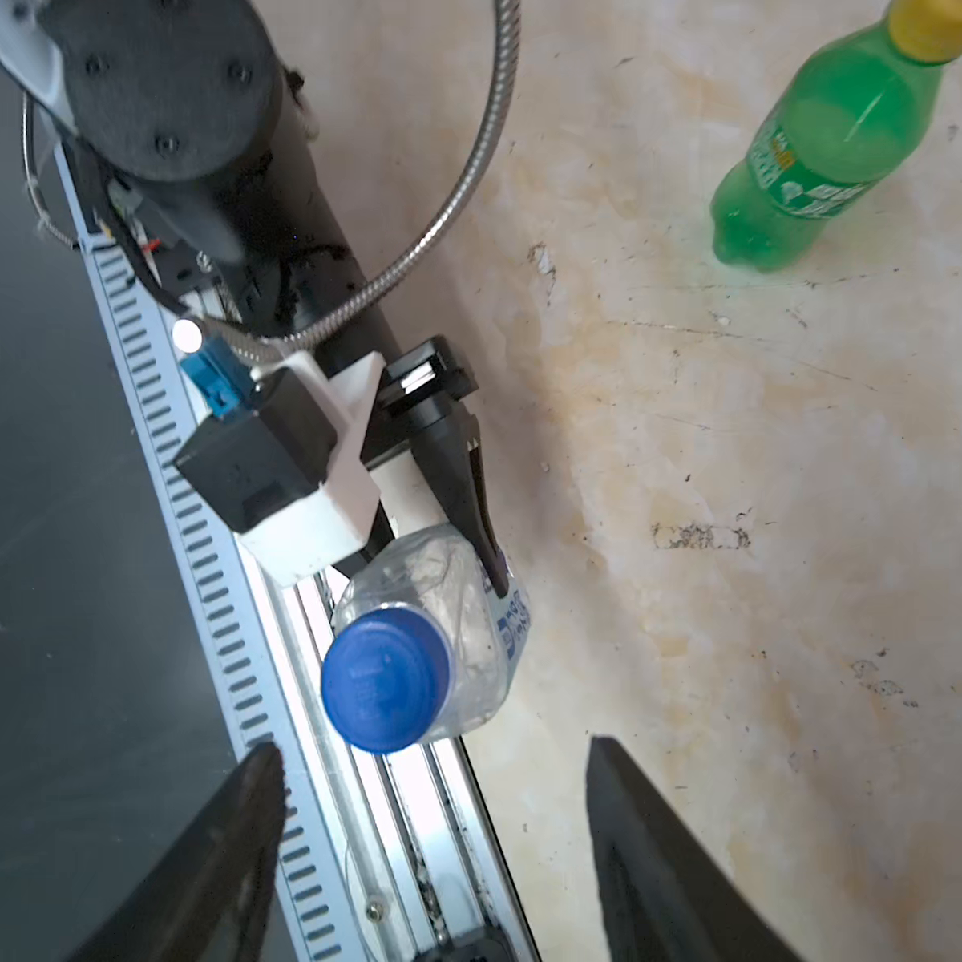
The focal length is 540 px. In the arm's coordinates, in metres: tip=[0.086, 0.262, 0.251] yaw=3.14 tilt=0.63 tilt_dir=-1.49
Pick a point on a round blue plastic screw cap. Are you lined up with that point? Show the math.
Round blue plastic screw cap: at (385, 679)
Going straight down, the gripper lands at: (449, 714)
Error right in the picture ≈ -0.016 m
Error up in the picture ≈ 0.009 m
Picture right, in the arm's axes = (cos(yaw), sin(yaw)) = (cos(3.14), sin(3.14)) = (-1.000, 0.002)
Picture up, in the arm's axes = (-sin(yaw), cos(yaw)) = (-0.002, -1.000)
Move = error right × picture right + error up × picture up = -0.016 × (-1.000, 0.002) + 0.009 × (-0.002, -1.000) = (0.016, -0.009) m
Goal = tip + move = (0.086, 0.262) + (0.016, -0.009) = (0.102, 0.253) m
Length of the move = √(0.016² + (-0.009)²) = 0.018 m
Lined up (within 0.02 m)? 0.018 < 0.02, so yes
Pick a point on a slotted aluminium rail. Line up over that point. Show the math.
Slotted aluminium rail: at (196, 535)
Going straight down, the gripper lands at: (449, 714)
Error right in the picture ≈ -0.174 m
Error up in the picture ≈ 0.055 m
Picture right, in the arm's axes = (cos(yaw), sin(yaw)) = (cos(3.14), sin(3.14)) = (-1.000, 0.002)
Picture up, in the arm's axes = (-sin(yaw), cos(yaw)) = (-0.002, -1.000)
Move = error right × picture right + error up × picture up = -0.174 × (-1.000, 0.002) + 0.055 × (-0.002, -1.000) = (0.174, -0.055) m
Goal = tip + move = (0.086, 0.262) + (0.174, -0.055) = (0.260, 0.207) m
Length of the move = √(0.174² + (-0.055)²) = 0.182 m
Already lined up (within 0.02 m)? 0.182 ≥ 0.02, so no
